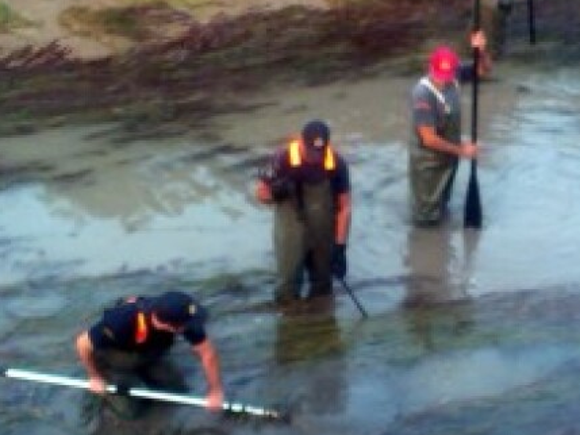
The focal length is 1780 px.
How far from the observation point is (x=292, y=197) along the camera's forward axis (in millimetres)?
10697

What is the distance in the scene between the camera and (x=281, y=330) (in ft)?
35.3

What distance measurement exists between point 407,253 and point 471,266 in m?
0.45

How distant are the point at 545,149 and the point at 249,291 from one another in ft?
10.9

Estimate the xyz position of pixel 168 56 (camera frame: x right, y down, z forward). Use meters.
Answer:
(-1.03, -1.37, 15.31)

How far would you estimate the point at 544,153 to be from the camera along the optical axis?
44.2ft

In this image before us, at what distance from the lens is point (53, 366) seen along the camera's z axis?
10.2 metres

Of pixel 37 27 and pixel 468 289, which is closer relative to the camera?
pixel 468 289

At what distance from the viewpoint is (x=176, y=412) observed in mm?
9695

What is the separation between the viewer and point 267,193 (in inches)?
418

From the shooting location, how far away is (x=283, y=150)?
10.7m

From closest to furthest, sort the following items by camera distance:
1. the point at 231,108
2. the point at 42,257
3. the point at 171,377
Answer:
the point at 171,377, the point at 42,257, the point at 231,108

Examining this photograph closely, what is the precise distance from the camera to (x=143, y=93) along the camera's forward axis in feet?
47.6

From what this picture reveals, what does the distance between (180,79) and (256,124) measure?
131cm

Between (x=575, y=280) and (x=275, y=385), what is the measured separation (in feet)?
7.99

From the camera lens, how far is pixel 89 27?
1553cm

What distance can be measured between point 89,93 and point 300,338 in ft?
14.8

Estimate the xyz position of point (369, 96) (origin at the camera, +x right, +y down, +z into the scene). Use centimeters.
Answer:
(65, -98, 1451)

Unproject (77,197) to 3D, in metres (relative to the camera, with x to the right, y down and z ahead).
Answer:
(-1.47, -0.13, 12.55)

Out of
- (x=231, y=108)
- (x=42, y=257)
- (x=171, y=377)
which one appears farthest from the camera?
(x=231, y=108)

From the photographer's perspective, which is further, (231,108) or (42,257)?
(231,108)

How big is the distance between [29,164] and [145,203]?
3.60 feet
